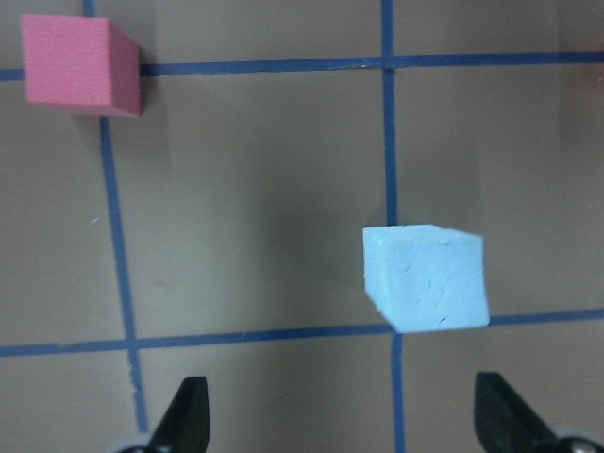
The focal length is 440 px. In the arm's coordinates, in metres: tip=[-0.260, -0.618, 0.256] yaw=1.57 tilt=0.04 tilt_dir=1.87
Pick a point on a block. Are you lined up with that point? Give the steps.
Block: at (80, 58)
Going straight down, the gripper lands at: (308, 261)
Gap right in the picture ≈ -0.167 m
Gap up in the picture ≈ 0.170 m
Picture right, in the arm's axes = (cos(yaw), sin(yaw)) = (cos(1.57), sin(1.57)) = (0.001, 1.000)
Picture up, in the arm's axes = (-sin(yaw), cos(yaw)) = (-1.000, 0.001)
Move = gap right × picture right + gap up × picture up = -0.167 × (0.001, 1.000) + 0.170 × (-1.000, 0.001) = (-0.170, -0.167) m
Target = tip + move = (-0.260, -0.618) + (-0.170, -0.167) = (-0.430, -0.785) m
Length of the move = √((-0.170)² + (-0.167)²) = 0.238 m
Lined up (within 0.02 m)? 0.238 ≥ 0.02, so no
